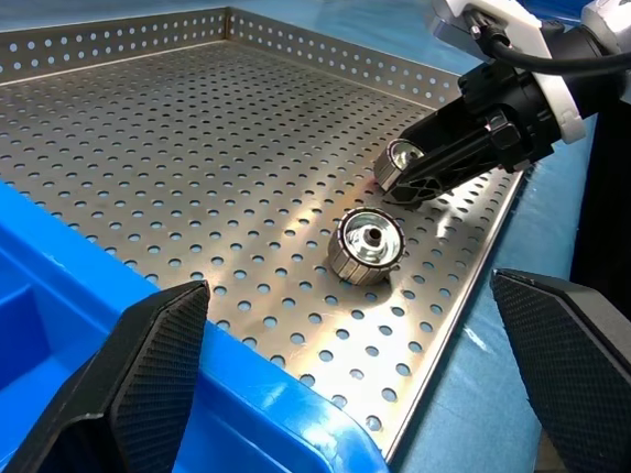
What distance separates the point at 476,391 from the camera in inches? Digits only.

7.3

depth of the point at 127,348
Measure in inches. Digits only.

2.8

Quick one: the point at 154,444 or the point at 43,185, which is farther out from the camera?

point at 43,185

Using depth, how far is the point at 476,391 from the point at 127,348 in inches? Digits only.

6.2

